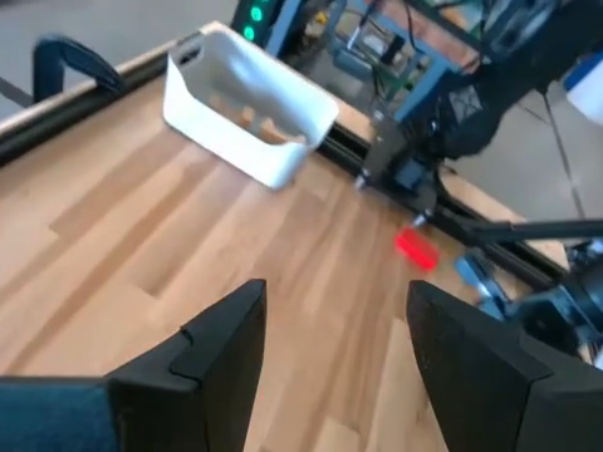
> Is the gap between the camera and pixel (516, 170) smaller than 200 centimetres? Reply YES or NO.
NO
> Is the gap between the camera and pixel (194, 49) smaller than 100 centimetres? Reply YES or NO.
YES
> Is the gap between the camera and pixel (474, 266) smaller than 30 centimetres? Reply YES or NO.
NO
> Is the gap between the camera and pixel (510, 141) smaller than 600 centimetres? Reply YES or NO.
YES
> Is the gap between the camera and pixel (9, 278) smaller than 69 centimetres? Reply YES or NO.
YES
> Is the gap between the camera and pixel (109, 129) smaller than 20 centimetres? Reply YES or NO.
NO
